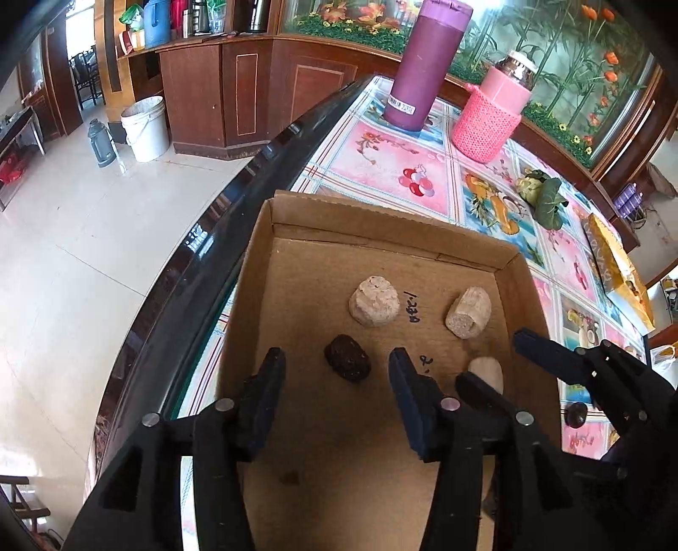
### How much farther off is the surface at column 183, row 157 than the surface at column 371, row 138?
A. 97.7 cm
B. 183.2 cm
A. 97.7 cm

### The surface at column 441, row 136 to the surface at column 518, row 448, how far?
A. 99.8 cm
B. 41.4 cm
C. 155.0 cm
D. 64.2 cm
B. 41.4 cm

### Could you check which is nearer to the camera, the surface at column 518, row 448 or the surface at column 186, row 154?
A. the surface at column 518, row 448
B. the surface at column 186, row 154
A. the surface at column 518, row 448

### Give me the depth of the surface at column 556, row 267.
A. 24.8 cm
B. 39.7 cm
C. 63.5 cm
A. 24.8 cm

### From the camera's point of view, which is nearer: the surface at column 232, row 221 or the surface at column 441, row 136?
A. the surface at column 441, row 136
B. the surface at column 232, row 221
B. the surface at column 232, row 221

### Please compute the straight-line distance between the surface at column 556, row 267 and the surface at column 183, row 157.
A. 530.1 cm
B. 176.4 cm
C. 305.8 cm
B. 176.4 cm

